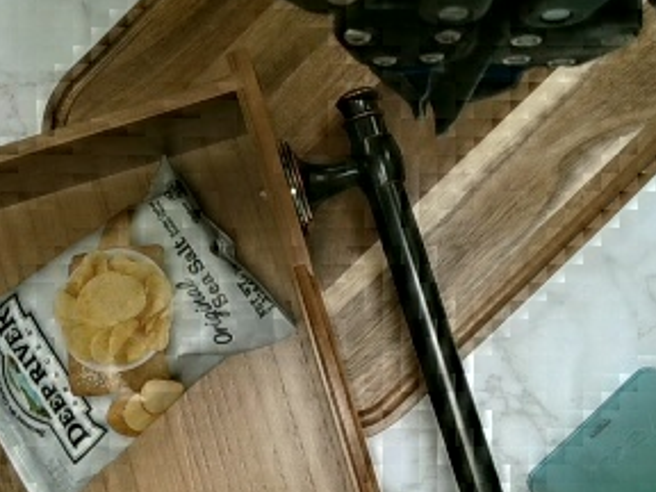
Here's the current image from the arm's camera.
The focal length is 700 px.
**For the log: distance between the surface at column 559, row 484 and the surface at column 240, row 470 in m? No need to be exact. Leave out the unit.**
0.19

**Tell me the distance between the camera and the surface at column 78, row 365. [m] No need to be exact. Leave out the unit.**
0.40

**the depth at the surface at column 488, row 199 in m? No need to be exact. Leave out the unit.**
0.46

